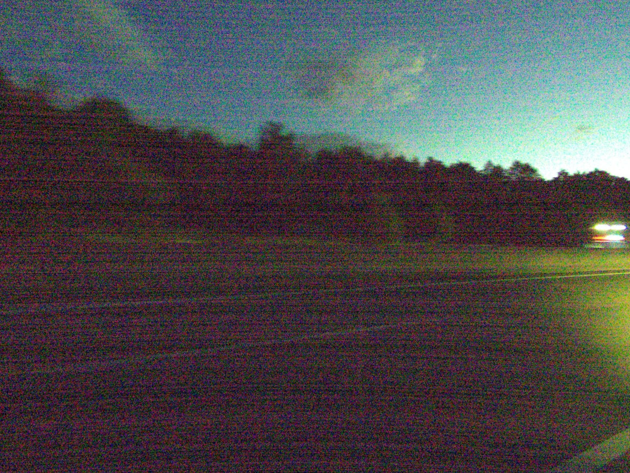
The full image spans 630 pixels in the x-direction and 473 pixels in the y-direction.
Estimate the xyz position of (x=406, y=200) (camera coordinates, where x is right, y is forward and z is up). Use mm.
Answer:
(17418, 74216, 6478)

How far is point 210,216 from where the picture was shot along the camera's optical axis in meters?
54.3

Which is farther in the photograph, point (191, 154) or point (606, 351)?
point (191, 154)

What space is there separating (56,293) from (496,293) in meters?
10.8

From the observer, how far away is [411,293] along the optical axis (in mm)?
10237

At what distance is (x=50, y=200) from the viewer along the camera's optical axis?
86.9 feet

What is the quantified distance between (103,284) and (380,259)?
8.26m

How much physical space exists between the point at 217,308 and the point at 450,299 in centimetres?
557

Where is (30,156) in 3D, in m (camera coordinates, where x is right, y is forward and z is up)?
(-21.33, 28.44, 5.74)

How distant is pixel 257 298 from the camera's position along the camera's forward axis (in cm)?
877

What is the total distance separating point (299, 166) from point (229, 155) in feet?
34.1

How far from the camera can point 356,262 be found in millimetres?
12488

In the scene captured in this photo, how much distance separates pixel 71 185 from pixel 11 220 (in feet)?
20.7

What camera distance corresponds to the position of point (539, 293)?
35.6 feet

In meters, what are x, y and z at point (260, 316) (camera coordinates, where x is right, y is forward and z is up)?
(-0.99, 6.97, -1.38)

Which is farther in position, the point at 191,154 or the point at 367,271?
the point at 191,154

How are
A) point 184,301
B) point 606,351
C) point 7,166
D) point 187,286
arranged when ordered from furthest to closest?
1. point 7,166
2. point 187,286
3. point 184,301
4. point 606,351

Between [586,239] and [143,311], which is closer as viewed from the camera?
[143,311]

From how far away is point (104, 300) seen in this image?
811cm

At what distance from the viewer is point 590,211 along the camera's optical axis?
69.5 meters

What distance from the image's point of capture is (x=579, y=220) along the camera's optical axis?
69.3m

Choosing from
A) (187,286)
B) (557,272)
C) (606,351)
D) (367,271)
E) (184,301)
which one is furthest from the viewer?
(557,272)

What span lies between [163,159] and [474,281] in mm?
47822
